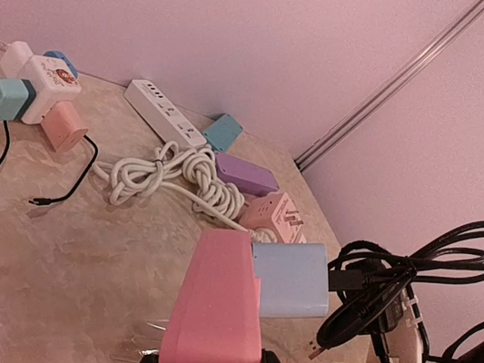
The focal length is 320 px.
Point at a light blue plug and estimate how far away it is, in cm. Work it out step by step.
Pixel: (221, 134)
Endpoints: (212, 123), (232, 143)
Apparent size = √((232 − 212)² + (143 − 123)²) = 28 px
Physical size ≈ 5.2 cm
Depth = focal length × physical size ÷ apparent size = 320 × 5.2 ÷ 28 = 59.4 cm
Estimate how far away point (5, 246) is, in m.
0.24
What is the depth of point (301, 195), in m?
0.74
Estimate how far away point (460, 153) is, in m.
0.57
